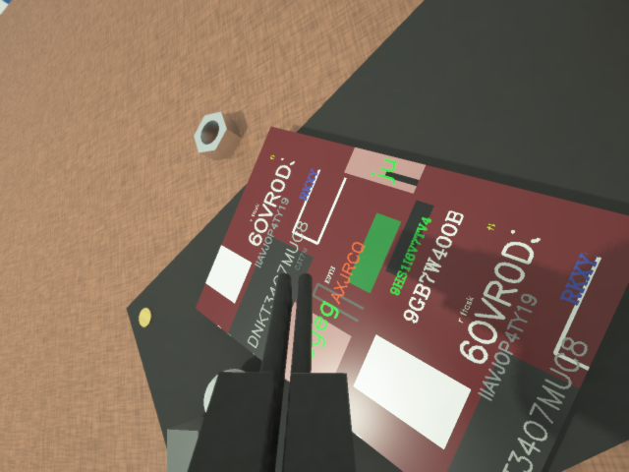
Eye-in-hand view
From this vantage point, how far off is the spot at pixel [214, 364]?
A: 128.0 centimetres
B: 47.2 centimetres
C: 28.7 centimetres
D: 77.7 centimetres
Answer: C
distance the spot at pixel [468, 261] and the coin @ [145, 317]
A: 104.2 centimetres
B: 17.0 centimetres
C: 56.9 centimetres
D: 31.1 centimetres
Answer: D
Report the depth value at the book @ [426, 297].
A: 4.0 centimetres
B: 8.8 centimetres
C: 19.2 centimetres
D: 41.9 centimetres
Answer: C
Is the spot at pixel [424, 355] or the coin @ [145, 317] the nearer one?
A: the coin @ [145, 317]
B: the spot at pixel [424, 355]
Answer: B
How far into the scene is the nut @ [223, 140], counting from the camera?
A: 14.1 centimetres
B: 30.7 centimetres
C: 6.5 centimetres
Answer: B
